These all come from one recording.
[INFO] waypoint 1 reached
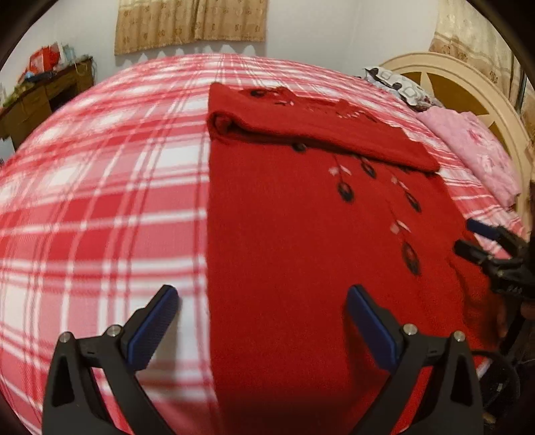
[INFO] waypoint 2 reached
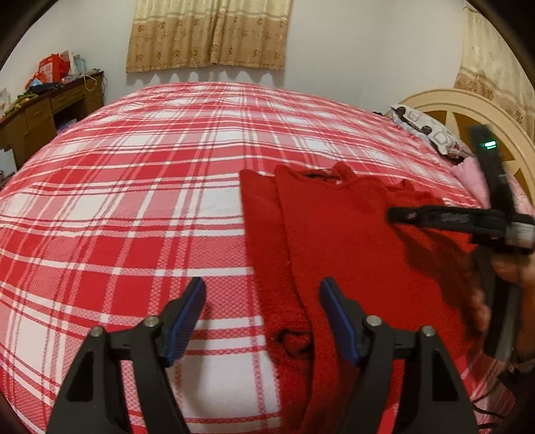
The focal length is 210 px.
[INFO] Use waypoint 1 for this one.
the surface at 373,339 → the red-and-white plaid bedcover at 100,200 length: 21.9 cm
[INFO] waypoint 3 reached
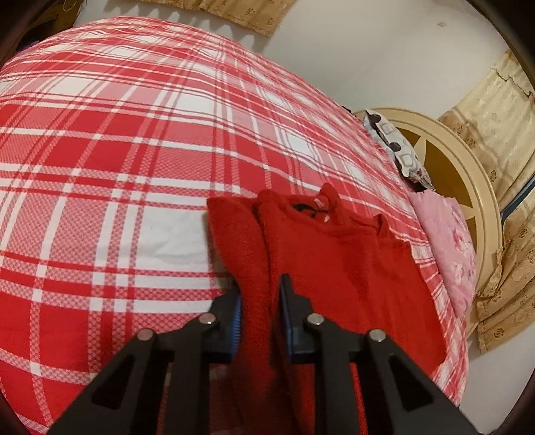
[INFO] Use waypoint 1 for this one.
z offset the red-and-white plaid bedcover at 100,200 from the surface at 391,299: 2.1 cm
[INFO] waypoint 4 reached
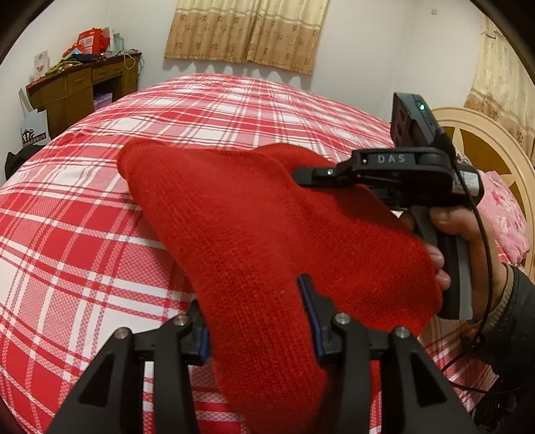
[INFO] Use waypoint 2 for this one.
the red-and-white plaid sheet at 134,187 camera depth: 19.5 cm
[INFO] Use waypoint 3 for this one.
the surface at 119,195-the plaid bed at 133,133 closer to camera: the surface at 119,195
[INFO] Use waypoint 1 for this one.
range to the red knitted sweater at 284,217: 15.0 cm
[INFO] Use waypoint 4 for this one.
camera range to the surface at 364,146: 47.6 cm
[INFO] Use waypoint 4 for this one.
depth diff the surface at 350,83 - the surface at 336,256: 156.8 cm
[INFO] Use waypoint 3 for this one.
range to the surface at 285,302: 9.4 cm
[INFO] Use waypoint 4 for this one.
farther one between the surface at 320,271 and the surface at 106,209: the surface at 106,209
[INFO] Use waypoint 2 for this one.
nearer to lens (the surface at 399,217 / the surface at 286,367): the surface at 286,367
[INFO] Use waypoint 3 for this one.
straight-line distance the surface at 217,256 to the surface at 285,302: 5.3 cm
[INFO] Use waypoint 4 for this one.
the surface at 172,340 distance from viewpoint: 6.0 cm
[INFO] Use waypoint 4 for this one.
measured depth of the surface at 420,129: 13.0 cm
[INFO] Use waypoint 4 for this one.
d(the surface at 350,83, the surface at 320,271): 228.7 cm
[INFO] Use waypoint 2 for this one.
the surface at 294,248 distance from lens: 14.6 cm
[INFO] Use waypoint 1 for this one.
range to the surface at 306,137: 21.0 cm
